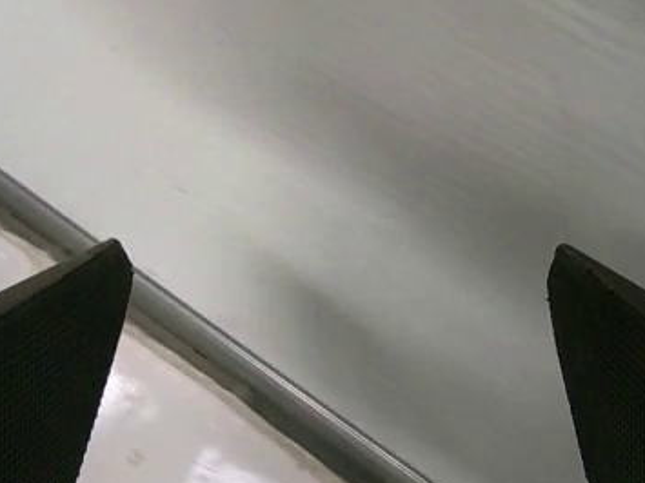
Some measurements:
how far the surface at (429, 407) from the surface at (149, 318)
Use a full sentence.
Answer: A straight line from the surface at (429, 407) to the surface at (149, 318) would be 10.4 cm long.
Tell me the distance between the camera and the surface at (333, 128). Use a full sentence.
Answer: The distance from the camera to the surface at (333, 128) is 19.6 cm.
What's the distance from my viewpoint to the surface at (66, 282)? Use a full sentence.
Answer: The photo places the surface at (66, 282) at a depth of 12.6 cm.
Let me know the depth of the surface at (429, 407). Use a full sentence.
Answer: From the viewpoint of this photo, the surface at (429, 407) is 20.6 cm away.
